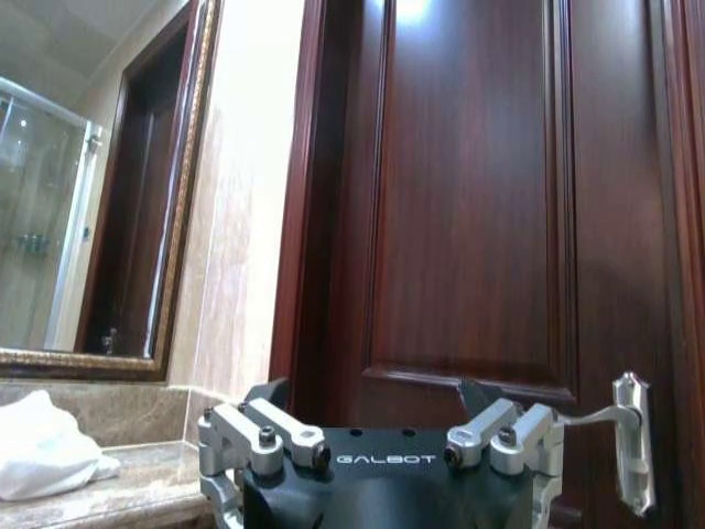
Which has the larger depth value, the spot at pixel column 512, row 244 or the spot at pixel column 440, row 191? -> the spot at pixel column 440, row 191
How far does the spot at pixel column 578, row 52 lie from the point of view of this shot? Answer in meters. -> 0.625m
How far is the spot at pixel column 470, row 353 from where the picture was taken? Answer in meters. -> 0.657m
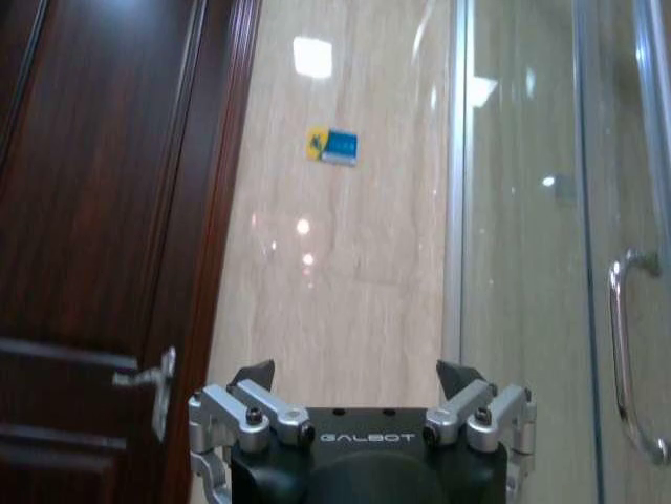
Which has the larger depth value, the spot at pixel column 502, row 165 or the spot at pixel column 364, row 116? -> the spot at pixel column 364, row 116
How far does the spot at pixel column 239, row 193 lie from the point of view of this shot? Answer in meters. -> 0.769m
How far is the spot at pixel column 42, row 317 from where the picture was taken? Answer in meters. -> 0.767m
